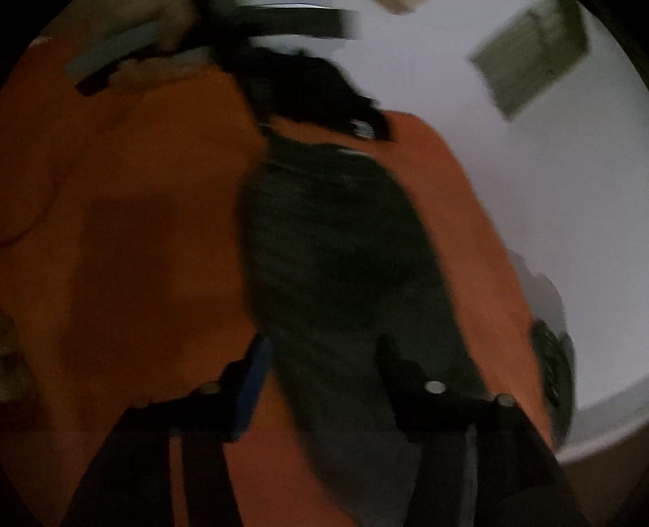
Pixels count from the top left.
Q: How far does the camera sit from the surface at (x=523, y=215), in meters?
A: 0.891 m
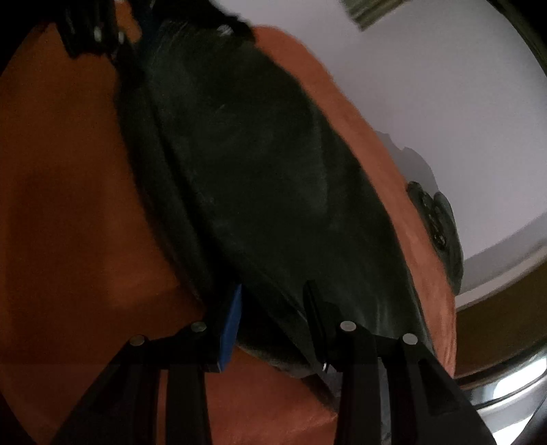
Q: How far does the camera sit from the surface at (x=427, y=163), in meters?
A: 0.922 m
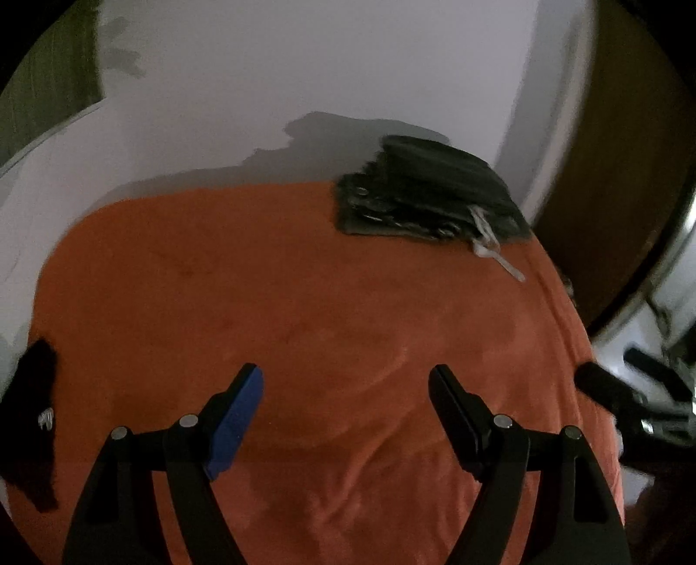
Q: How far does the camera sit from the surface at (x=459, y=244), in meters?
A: 0.612 m
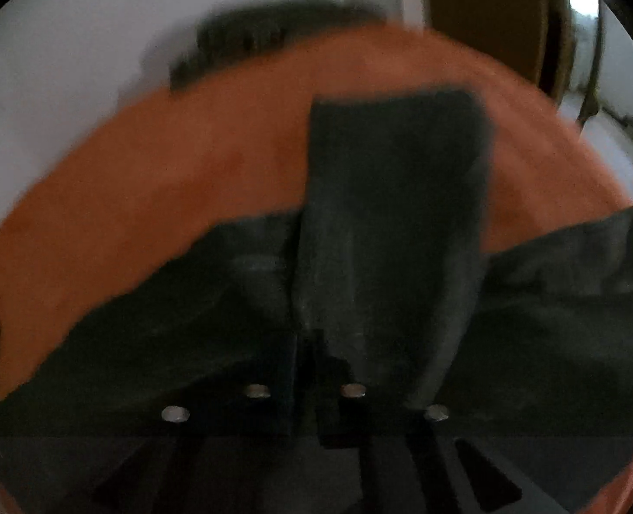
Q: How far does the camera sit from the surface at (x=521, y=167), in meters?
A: 0.205 m
